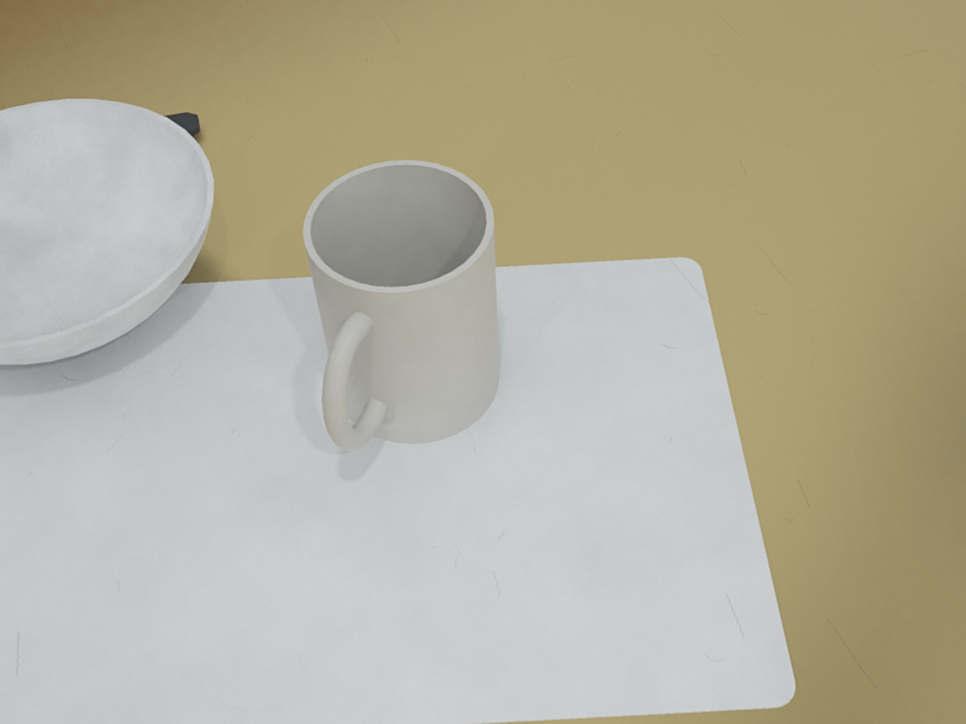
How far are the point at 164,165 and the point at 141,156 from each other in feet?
0.055

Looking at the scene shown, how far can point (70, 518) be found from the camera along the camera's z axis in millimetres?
514

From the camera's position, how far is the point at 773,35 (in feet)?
2.388

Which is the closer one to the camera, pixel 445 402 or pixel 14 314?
pixel 445 402

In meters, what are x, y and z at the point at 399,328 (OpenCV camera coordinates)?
(-0.034, -0.014, 0.472)

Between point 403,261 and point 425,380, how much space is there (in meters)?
0.076

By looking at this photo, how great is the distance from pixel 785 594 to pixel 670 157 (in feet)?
0.910

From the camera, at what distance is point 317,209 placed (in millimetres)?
489

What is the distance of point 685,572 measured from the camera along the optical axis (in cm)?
48.7

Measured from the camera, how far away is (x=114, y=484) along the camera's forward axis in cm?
52.5

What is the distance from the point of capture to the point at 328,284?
1.534ft

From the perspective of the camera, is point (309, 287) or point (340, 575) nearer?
point (340, 575)

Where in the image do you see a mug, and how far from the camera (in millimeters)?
(409,331), 473 millimeters

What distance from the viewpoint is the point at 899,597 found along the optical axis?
0.477 m

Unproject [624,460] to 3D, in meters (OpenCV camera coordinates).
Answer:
(0.064, 0.045, 0.524)

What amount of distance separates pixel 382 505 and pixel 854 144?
13.76 inches

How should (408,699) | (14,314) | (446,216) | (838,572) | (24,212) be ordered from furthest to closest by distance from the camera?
(24,212)
(14,314)
(446,216)
(838,572)
(408,699)

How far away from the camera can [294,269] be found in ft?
2.001
